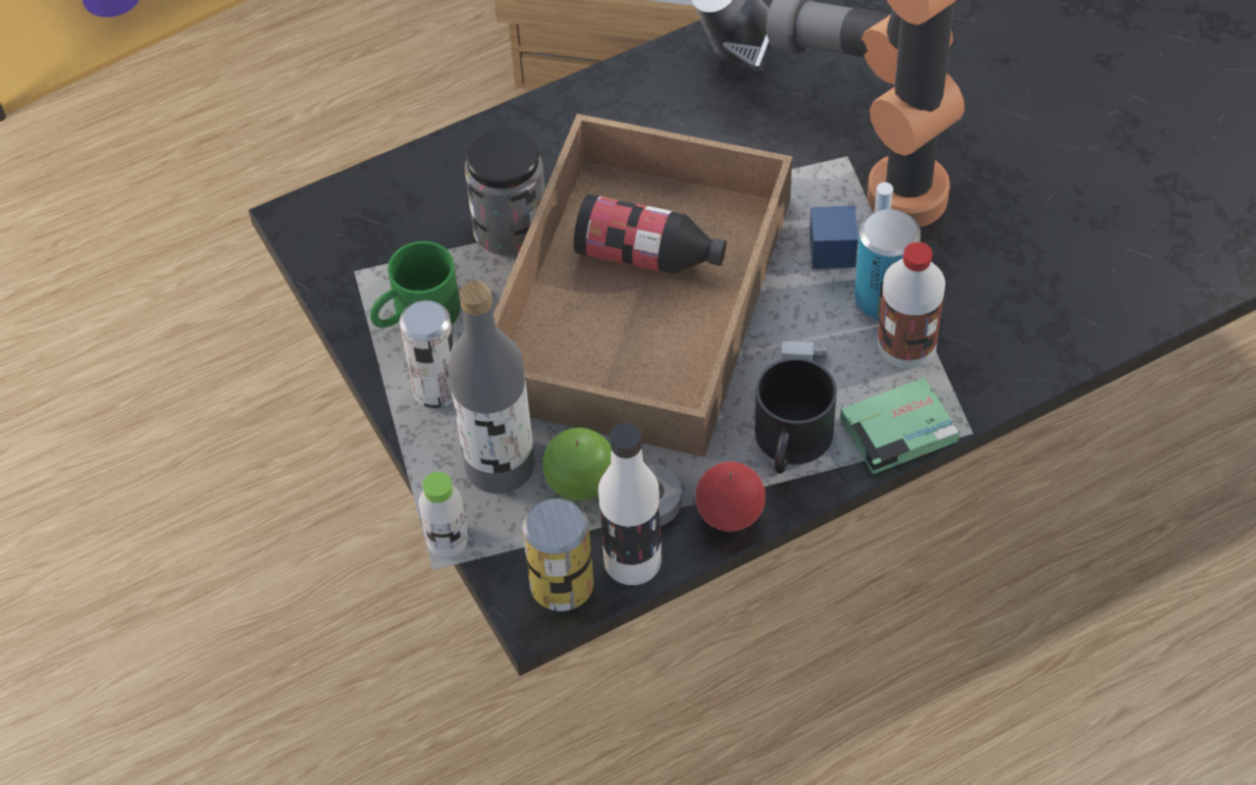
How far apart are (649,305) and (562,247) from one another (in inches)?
5.23

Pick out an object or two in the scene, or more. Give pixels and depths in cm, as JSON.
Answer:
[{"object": "mug", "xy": [419, 282], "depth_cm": 250.5}]

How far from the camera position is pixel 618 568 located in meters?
2.25

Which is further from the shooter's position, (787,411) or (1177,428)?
(1177,428)

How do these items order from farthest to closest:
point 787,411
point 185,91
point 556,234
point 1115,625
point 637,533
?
point 185,91, point 1115,625, point 556,234, point 787,411, point 637,533

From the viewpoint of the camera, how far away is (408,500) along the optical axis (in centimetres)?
316.7

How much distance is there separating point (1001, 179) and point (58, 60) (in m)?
1.82

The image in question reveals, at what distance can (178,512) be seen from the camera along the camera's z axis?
3.17m

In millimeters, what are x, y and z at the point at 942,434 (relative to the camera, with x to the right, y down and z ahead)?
(338, 45, 2346)

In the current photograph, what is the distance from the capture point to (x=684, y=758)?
291.4 cm

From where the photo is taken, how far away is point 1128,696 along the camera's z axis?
2.95 m

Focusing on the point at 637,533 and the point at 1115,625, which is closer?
the point at 637,533

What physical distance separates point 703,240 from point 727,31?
29.8 cm

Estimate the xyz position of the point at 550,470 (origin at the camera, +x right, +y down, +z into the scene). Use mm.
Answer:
(-81, 82, 2295)

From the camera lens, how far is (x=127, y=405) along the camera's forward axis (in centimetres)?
328.2

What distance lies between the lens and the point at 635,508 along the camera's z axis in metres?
2.16

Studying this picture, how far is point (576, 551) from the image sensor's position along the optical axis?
7.123 ft

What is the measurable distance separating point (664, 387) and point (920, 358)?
285 millimetres
